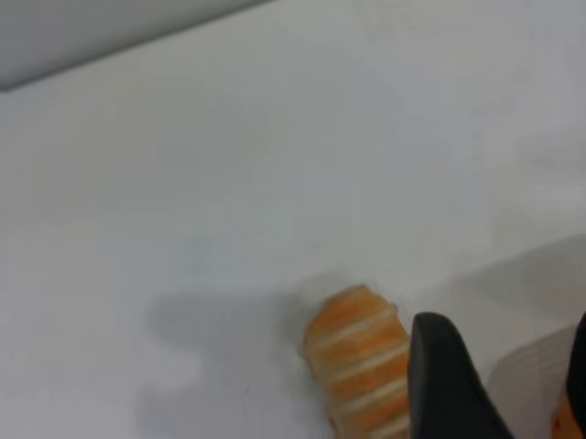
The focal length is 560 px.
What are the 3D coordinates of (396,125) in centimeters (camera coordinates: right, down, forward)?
(6.9, -7.2, 40.2)

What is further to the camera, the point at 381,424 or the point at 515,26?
the point at 515,26

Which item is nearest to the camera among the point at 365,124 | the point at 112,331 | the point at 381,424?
the point at 381,424

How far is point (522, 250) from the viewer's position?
38.1 centimetres

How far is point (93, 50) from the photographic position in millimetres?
412

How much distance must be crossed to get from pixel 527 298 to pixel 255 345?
0.594 feet

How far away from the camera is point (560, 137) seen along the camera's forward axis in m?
0.405

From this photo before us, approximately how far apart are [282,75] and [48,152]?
17.1 centimetres

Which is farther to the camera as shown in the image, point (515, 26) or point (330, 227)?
point (515, 26)

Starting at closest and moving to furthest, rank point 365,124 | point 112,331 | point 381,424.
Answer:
point 381,424, point 112,331, point 365,124

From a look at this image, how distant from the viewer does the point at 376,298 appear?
0.340 m

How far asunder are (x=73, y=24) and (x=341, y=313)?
0.265 metres

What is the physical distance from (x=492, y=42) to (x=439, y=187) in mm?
125

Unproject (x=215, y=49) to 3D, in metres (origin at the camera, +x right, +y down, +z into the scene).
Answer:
(-0.062, -0.131, 0.416)

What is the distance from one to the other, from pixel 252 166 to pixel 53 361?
0.578 ft

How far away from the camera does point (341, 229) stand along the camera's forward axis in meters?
0.379

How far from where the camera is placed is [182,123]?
15.61 inches

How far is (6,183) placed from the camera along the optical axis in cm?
37.9

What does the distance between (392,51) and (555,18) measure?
13.0 centimetres

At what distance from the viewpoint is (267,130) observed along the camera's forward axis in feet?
1.303

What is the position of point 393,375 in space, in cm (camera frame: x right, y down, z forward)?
(5.3, 8.5, 31.8)

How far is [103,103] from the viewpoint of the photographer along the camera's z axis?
40.0 cm

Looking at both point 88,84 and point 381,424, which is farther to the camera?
point 88,84
